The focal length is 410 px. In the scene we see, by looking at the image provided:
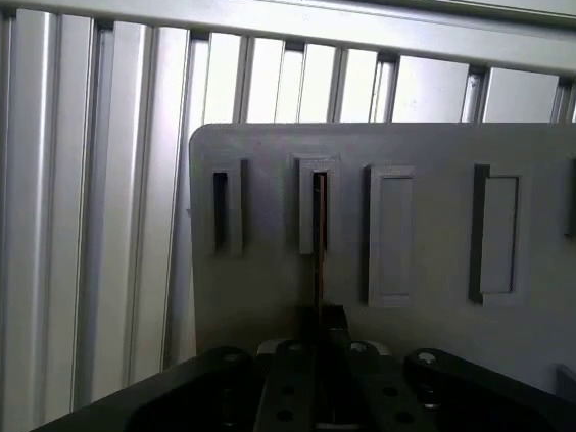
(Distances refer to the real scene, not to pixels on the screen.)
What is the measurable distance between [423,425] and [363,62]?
140mm

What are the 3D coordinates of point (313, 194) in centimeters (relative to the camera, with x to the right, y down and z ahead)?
(1.0, -0.9, 16.1)

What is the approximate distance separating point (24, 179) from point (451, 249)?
0.610ft

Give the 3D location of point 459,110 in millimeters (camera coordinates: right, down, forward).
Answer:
(73, -45, 171)

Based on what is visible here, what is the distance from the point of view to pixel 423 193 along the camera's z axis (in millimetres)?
166

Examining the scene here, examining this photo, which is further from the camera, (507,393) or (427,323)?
(427,323)

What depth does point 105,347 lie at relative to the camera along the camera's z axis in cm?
18.3

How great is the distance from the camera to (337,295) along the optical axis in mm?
173

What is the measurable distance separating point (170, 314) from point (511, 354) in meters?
0.15

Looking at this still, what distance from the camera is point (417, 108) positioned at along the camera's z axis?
6.73 inches

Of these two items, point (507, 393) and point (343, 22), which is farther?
point (343, 22)

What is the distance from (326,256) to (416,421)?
9.5 centimetres

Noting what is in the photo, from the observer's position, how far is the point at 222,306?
0.566 ft

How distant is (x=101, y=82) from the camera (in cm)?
16.9

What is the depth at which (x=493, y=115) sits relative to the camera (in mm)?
172

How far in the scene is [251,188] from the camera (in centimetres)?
16.4

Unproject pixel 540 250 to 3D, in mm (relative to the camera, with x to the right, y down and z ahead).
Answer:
(109, 15, 172)

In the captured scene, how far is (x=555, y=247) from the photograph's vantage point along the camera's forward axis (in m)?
0.17

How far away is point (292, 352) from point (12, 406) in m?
0.15

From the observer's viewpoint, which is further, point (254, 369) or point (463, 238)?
point (463, 238)

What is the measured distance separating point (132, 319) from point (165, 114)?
0.09 meters
